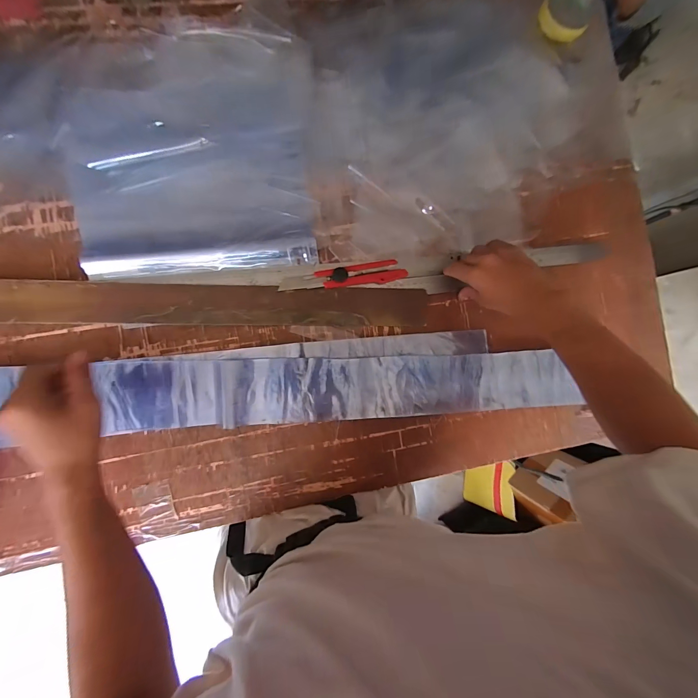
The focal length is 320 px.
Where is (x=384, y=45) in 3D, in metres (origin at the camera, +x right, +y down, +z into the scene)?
(0.050, -0.429, 0.453)

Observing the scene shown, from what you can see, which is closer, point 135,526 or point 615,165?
point 135,526

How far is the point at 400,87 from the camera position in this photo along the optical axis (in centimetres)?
45.1

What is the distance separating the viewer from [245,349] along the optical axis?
456mm

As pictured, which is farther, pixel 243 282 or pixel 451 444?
pixel 451 444

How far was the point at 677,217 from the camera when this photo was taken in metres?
0.801

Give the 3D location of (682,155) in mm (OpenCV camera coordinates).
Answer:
(922, -535, 886)

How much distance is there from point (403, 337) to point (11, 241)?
553mm

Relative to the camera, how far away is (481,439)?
504 mm

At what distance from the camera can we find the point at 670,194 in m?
0.885

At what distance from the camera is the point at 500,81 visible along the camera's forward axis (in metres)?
0.481

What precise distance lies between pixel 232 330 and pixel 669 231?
1087mm

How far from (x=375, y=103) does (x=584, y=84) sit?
36.5 centimetres

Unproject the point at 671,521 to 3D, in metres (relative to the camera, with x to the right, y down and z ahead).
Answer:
(0.249, 0.133, 0.247)

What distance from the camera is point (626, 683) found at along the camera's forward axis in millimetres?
174

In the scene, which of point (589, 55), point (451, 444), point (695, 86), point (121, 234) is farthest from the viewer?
point (695, 86)

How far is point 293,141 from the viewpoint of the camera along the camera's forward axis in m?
0.444

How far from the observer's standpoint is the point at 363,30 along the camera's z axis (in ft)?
1.494

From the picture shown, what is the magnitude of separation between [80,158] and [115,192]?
6.8 cm

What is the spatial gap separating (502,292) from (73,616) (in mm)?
553

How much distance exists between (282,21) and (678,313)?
960mm

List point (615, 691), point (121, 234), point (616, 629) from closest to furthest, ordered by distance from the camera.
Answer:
point (615, 691), point (616, 629), point (121, 234)

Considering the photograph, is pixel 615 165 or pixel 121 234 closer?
pixel 121 234
